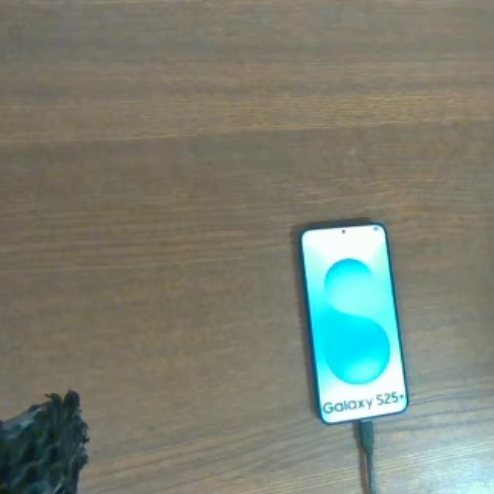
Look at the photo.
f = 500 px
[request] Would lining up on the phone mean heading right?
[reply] yes
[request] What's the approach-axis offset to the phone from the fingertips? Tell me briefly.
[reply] Looks like 0.278 m.
